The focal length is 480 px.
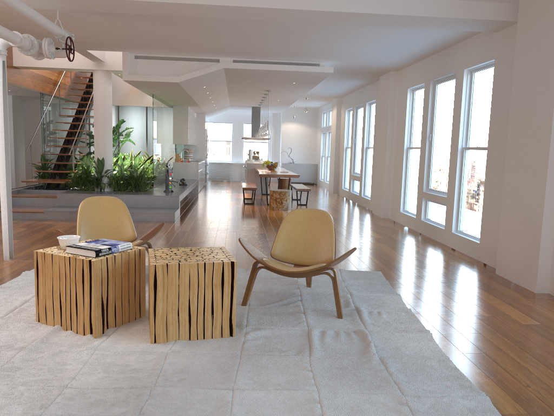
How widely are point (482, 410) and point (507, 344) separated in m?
0.99

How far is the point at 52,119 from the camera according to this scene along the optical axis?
10.8m

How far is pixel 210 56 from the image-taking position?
7.77m

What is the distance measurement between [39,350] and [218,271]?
1168 mm

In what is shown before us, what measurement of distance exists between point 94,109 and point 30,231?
9.87 ft

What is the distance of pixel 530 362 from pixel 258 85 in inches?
316

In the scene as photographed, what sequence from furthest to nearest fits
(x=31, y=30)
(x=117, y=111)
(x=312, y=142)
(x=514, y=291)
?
(x=312, y=142) → (x=117, y=111) → (x=31, y=30) → (x=514, y=291)

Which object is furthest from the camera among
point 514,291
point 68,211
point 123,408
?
point 68,211

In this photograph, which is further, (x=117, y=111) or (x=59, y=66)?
(x=117, y=111)

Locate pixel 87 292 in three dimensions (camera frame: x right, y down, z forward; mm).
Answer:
(-1222, 546, 3092)

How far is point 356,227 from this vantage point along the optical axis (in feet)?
26.1

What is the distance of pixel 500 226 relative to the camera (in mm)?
5038

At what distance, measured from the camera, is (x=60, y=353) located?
286 cm

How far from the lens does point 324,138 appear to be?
1654 centimetres

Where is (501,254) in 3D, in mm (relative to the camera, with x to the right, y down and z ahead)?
(2348, 483, 5011)

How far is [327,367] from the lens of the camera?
279cm

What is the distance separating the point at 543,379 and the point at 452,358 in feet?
1.63

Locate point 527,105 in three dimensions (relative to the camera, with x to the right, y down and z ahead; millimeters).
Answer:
(2407, -981, 4615)

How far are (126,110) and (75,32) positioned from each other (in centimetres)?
683

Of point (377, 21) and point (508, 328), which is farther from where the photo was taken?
point (377, 21)

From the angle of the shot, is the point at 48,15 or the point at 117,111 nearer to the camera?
the point at 48,15

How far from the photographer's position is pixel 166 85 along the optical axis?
8.26 metres

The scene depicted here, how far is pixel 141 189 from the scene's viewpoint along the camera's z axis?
9.01 m
